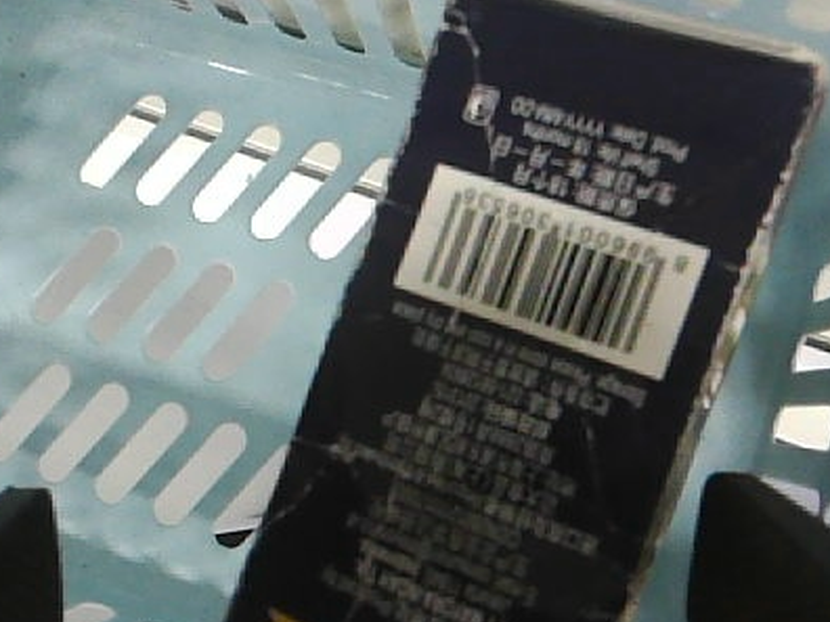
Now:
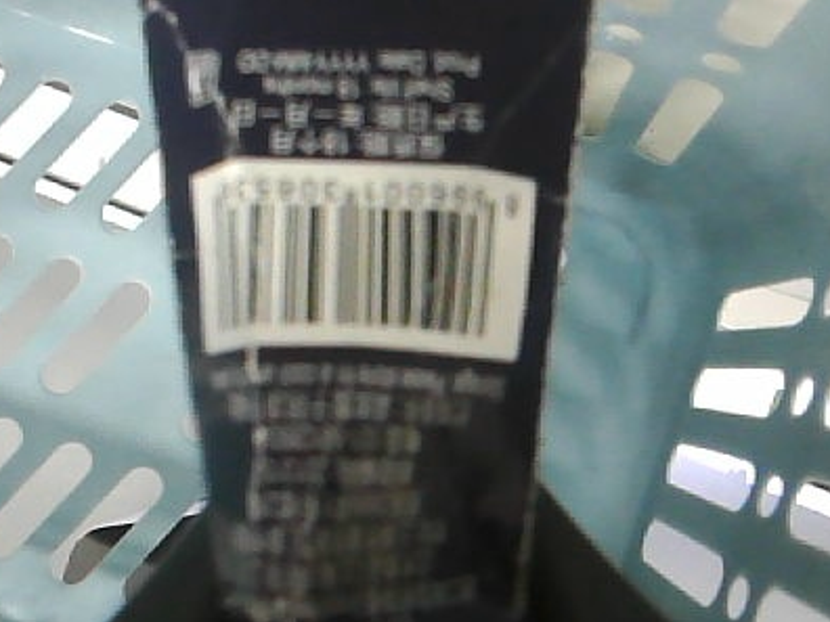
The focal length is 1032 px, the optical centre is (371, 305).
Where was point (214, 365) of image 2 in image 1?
moved
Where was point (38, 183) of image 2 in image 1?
[197, 200]
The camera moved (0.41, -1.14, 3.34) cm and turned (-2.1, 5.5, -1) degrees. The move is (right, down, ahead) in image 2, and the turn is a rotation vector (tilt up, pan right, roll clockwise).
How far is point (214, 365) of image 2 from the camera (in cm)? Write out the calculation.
In image 1: it moved, so can't triangulate
Depth ~ 8.2 cm
